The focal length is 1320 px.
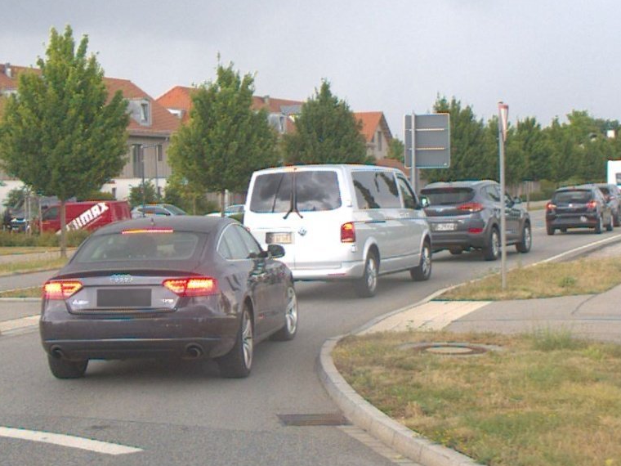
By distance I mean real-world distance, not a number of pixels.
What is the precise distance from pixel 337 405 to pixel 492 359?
211 centimetres

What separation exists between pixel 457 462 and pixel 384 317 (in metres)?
8.54

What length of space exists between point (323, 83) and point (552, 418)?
55875 millimetres

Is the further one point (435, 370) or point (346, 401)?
point (435, 370)

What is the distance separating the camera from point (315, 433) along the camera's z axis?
29.6ft

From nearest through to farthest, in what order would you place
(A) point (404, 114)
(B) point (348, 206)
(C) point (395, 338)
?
(C) point (395, 338) → (B) point (348, 206) → (A) point (404, 114)

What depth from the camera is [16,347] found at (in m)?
14.5

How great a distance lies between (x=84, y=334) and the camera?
1094 centimetres

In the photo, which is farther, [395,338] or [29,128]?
[29,128]

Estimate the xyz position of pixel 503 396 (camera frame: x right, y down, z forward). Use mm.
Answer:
(1418, 1150, 9899)

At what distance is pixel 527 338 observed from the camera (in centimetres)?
1339

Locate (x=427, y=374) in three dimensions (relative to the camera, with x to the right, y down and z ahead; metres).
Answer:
(0.94, 1.10, 10.87)

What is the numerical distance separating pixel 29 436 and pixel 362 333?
19.8ft

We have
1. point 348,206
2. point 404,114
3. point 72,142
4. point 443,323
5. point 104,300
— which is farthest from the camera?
point 404,114

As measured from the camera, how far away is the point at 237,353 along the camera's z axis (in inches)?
449

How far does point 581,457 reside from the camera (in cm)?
754

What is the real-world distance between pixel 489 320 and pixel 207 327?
548cm

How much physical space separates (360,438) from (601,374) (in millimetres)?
2877

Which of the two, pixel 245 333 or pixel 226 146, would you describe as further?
pixel 226 146

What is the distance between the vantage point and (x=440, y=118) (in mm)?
73157

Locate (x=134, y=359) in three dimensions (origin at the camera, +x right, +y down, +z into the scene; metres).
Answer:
(-1.49, 1.03, 11.15)

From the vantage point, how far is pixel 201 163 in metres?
51.9

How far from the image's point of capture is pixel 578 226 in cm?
4138
